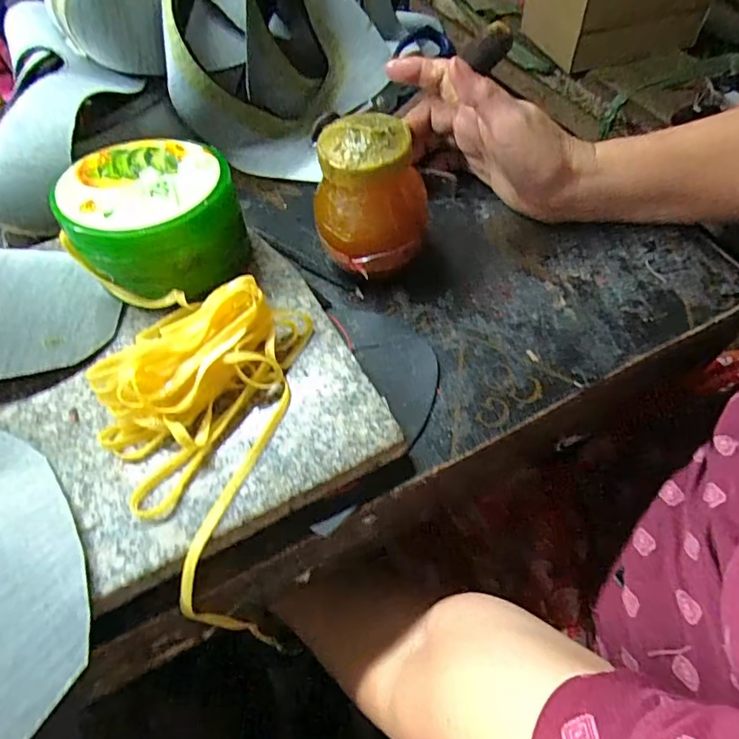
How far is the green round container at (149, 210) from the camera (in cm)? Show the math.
Endpoints: (55, 219), (244, 219)
Real size ≈ 12.0 cm
Apparent size = 244 - 55 = 189 px
Focal length ≈ 510 px
Depth = focal length * real size / apparent size = 510 * 12.0 / 189 = 32.4 cm
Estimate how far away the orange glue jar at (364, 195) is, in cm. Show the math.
Endpoints: (370, 112), (370, 276)
Real size ≈ 10.2 cm
Apparent size = 276 - 112 = 164 px
Depth = focal length * real size / apparent size = 510 * 10.2 / 164 = 31.7 cm
